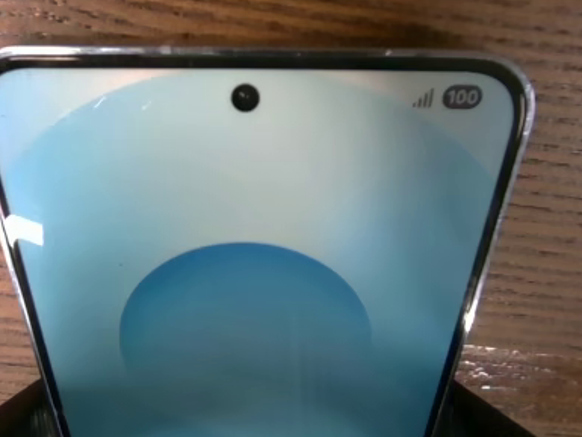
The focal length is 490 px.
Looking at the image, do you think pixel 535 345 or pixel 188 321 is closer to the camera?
pixel 188 321

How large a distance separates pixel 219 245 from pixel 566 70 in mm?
53

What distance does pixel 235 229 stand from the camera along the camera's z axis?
0.07m

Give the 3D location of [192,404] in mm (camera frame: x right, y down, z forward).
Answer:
(-16, 31, 80)

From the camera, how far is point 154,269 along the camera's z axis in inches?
2.63

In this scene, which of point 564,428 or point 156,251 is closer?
point 156,251

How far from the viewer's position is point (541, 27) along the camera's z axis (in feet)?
0.22

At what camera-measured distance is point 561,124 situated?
74mm

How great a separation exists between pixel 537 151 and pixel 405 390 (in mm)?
42

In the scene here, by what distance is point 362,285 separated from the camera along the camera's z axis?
71 mm

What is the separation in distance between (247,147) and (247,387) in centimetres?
4.1

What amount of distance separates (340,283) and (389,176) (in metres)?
0.02

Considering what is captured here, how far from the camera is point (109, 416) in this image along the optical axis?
0.262 feet

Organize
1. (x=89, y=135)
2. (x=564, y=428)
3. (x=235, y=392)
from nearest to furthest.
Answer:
(x=89, y=135) → (x=235, y=392) → (x=564, y=428)

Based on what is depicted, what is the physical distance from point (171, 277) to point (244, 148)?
0.02 meters

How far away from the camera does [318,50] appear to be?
61 mm

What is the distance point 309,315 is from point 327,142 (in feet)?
0.09

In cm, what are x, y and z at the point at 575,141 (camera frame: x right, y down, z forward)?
(4.1, -1.1, 7.5)

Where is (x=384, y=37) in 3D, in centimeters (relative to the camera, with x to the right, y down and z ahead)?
(1.2, -2.4, 6.6)

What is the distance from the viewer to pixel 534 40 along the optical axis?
0.07 m

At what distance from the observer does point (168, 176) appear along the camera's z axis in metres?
0.06

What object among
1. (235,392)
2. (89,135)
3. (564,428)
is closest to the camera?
(89,135)
